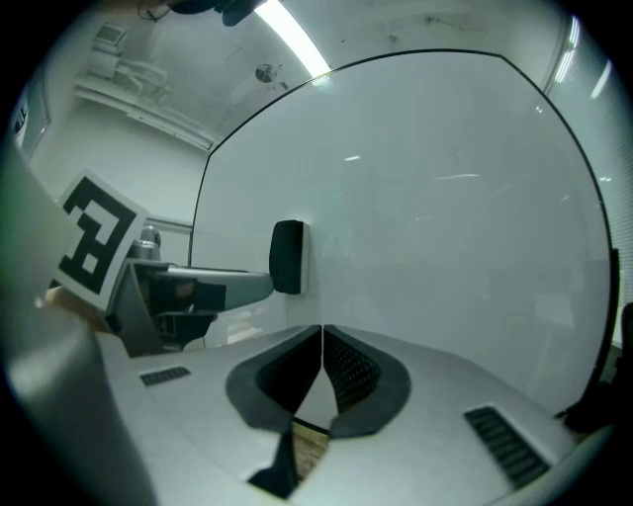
The camera sees the board @ (425, 199) at a depth of 0.160 metres.
The camera sees point (202, 144) at a depth of 1.371 metres.
The camera sees the eraser @ (288, 258) at a depth of 0.208 metres.
The camera sees point (377, 276) at a depth of 0.181 metres.
The camera sees point (382, 238) at a depth of 0.182 metres.
The camera sees point (424, 176) at a depth of 0.161 metres.
The camera is separated from point (339, 228) by 0.211 metres.
